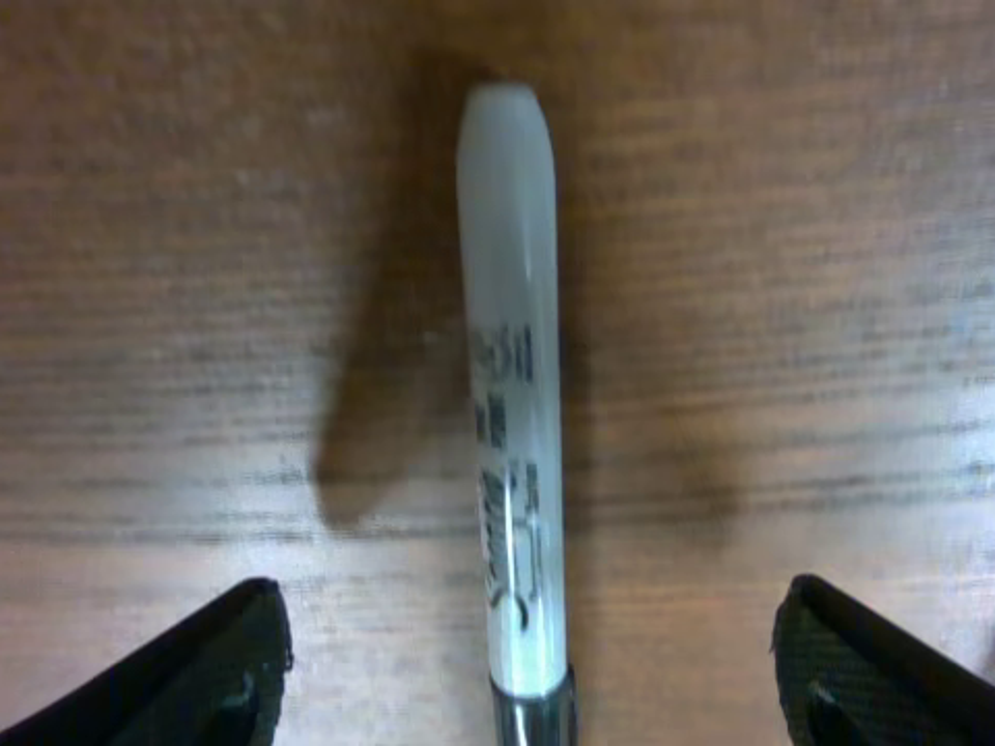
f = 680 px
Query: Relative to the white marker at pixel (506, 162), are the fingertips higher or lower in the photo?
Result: In the photo, the fingertips appear lower than the white marker at pixel (506, 162).
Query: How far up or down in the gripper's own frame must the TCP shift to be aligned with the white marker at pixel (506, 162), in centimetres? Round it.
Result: The up/down offset of the white marker at pixel (506, 162) from the tool axis, in the tool frame, is 6 cm up.
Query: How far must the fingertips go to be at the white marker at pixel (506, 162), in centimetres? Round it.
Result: About 6 cm from the white marker at pixel (506, 162).
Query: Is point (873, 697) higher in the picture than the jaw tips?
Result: No.
